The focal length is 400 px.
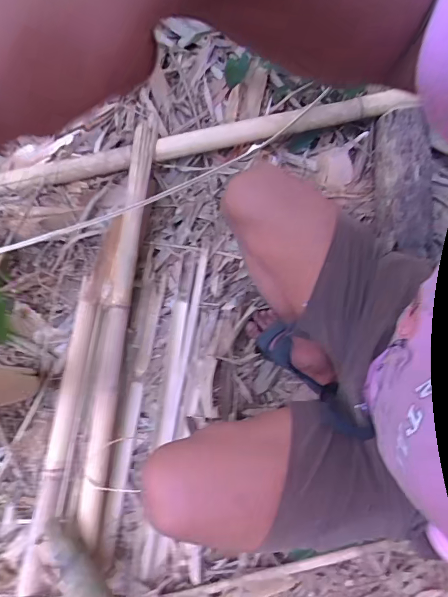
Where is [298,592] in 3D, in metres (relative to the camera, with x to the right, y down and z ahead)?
(0.138, 0.547, 0.748)

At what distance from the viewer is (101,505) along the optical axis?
2.655 feet

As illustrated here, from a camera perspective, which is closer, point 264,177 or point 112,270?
point 264,177

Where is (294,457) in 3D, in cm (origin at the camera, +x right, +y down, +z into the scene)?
(8.7, 19.8, 50.0)

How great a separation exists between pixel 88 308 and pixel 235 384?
1.173 feet

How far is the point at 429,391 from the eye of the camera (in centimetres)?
27.3

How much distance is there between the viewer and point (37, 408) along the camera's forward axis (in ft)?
2.885

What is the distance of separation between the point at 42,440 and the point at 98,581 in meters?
0.297

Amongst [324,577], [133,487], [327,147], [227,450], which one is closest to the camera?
[227,450]

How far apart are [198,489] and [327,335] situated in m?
0.316

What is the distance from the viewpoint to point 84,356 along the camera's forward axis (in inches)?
34.77

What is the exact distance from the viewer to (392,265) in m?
0.576

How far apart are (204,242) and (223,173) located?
16.9 centimetres

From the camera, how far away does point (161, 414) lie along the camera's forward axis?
2.840 ft

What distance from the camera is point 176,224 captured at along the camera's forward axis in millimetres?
966

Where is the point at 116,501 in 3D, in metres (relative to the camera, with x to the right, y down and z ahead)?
(-0.222, 0.418, 0.829)

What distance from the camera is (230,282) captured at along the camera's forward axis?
0.911m

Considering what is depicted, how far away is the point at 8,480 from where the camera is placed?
0.844 metres

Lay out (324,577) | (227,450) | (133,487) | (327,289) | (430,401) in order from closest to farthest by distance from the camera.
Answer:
(430,401) → (227,450) → (327,289) → (324,577) → (133,487)

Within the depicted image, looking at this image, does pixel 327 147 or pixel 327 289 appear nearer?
pixel 327 289

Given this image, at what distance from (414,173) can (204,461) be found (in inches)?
26.71

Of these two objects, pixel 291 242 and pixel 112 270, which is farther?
pixel 112 270

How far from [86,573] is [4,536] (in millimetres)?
246
